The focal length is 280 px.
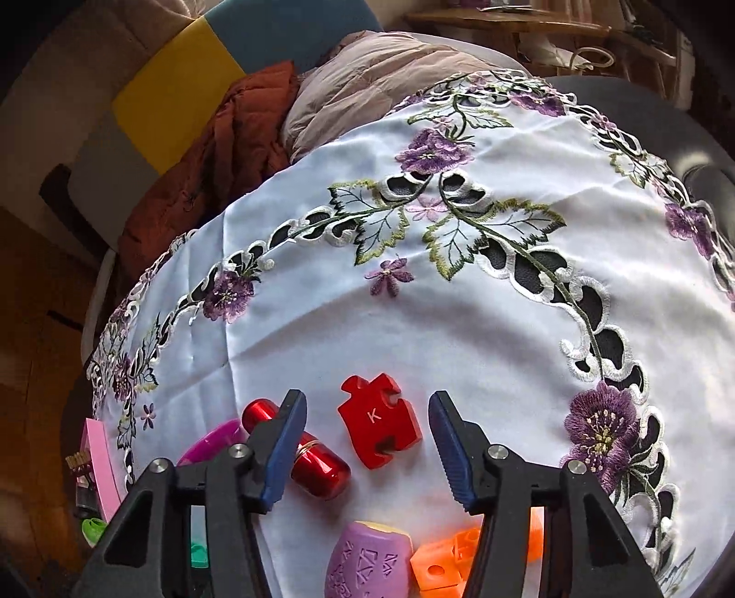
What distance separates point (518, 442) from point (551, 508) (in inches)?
2.31

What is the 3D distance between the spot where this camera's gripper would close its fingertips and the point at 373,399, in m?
0.005

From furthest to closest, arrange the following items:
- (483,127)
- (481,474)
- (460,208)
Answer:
(483,127) → (460,208) → (481,474)

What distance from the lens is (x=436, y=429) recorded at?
10.4cm

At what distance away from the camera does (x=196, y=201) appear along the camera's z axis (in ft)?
1.460

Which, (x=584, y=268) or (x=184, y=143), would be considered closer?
(x=584, y=268)

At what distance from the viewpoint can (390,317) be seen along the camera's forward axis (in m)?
0.161

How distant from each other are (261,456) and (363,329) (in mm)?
102

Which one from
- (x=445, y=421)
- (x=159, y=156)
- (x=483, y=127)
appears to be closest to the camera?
(x=445, y=421)

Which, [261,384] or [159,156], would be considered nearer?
[261,384]

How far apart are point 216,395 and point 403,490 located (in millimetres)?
150

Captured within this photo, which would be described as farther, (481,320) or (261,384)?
(261,384)

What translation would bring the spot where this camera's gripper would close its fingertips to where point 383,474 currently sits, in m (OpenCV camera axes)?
(0.008, 0.042, 0.001)

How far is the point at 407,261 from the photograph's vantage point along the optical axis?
169 millimetres

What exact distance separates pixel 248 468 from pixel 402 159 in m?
0.235

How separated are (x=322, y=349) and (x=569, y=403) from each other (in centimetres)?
14.2

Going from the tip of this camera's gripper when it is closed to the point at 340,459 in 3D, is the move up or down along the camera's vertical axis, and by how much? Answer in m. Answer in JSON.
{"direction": "down", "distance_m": 0.032}

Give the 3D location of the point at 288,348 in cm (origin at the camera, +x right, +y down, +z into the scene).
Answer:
(-5.1, 1.7, 17.9)

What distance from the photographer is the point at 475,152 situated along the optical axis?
0.602 ft

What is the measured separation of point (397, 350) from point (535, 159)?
0.181 m

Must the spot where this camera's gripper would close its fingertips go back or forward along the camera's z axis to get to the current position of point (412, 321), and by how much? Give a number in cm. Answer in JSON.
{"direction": "forward", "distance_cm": 2.6}

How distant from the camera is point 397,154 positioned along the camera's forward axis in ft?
0.694

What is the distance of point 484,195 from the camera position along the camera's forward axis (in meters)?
0.166

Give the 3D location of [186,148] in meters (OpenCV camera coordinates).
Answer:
(-0.504, -0.488, 0.564)

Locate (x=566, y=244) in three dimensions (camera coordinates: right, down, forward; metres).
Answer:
(0.121, -0.047, 0.135)

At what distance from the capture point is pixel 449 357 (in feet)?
0.463

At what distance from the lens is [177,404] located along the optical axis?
0.660ft
